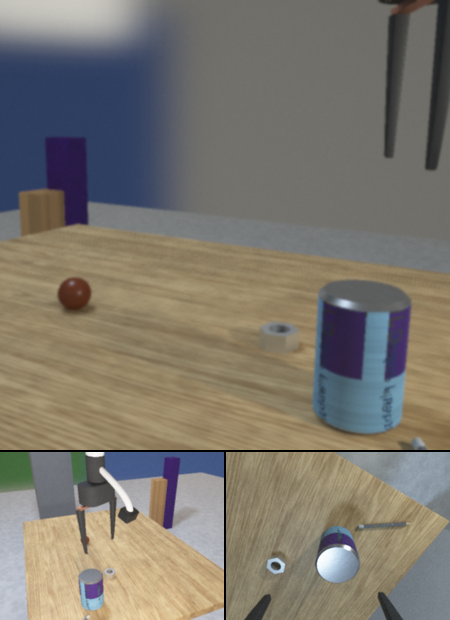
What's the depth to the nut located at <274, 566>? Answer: 35.6 centimeters
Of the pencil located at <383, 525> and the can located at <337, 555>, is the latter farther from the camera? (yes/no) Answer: no
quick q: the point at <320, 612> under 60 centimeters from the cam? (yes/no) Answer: yes
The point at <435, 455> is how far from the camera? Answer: 95.7 centimeters
